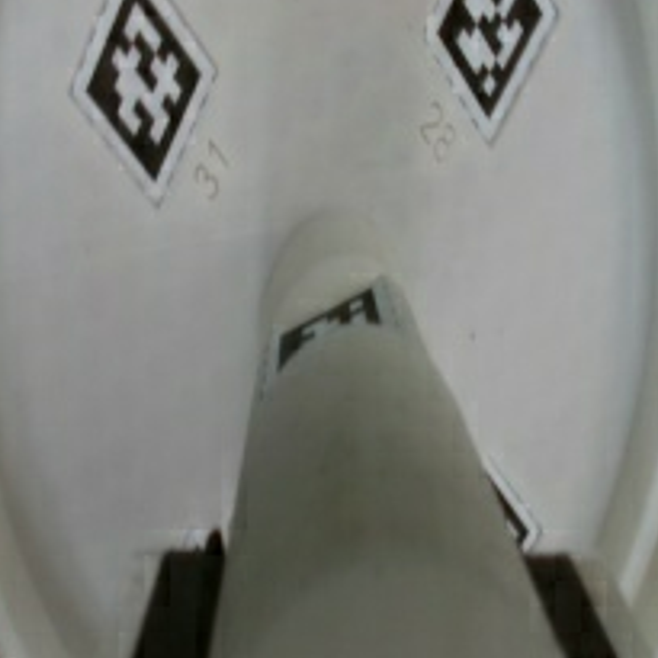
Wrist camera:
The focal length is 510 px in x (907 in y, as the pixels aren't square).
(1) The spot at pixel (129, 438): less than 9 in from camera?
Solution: Yes
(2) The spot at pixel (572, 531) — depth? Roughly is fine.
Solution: 16 cm
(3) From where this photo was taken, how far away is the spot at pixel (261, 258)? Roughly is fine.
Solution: 14 cm
